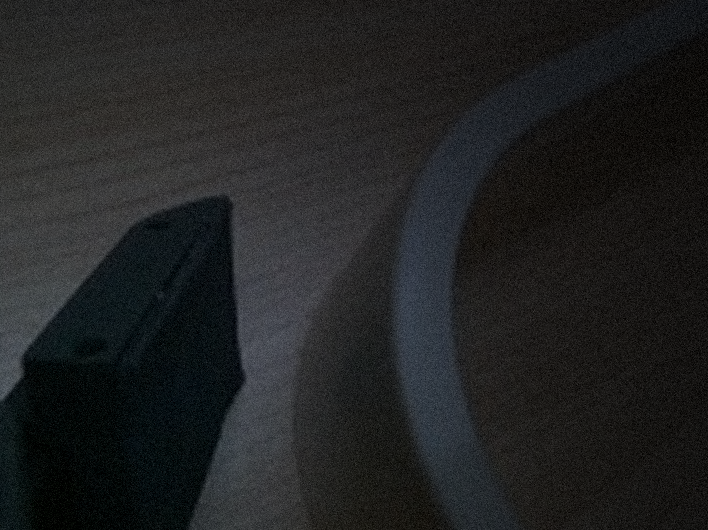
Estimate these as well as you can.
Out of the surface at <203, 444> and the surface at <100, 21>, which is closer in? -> the surface at <203, 444>
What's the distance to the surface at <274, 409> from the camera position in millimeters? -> approximately 108 mm
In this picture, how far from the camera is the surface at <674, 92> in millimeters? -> approximately 150 mm
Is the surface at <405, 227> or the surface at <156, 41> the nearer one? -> the surface at <405, 227>
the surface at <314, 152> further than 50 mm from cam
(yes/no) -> yes
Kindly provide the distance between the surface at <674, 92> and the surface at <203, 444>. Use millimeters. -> approximately 110 mm
